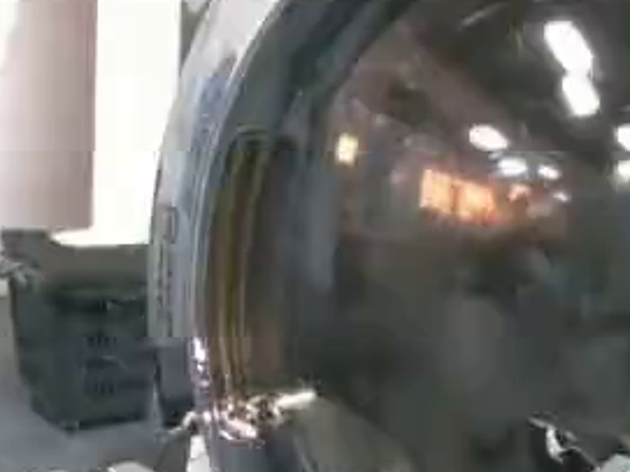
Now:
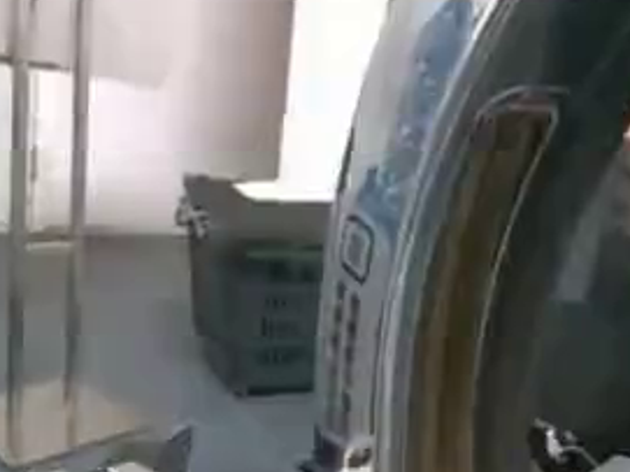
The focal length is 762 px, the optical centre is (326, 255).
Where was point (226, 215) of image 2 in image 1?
[44, 261]
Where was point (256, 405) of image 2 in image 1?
[90, 437]
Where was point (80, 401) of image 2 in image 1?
out of view
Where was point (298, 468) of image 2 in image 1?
out of view
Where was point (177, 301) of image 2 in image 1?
out of view
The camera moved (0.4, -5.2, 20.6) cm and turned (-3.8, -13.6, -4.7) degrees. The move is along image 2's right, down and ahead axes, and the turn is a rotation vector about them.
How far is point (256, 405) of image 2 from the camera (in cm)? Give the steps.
Same point in image 1: (90, 437)
Lens distortion: small
With the camera's turn undone = (90, 437) rotated by (3.8, 13.6, 4.7) degrees = (268, 366)
Shift in y = 366 - 405 = -39 px
Pixels from centre = 366 - 255 = 111 px
Depth = (focal length * move down - pixels from centre * move ahead) / shift = (762 * (-5.2) - 111 * 20.6) / (-39) = (-3962.4 - 2286.6) / (-39) = -6249 / (-39) = 160.2 cm
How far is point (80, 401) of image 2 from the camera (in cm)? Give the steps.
Same point in image 1: out of view, so can't triangulate
Depth by eye: about 153.4 cm
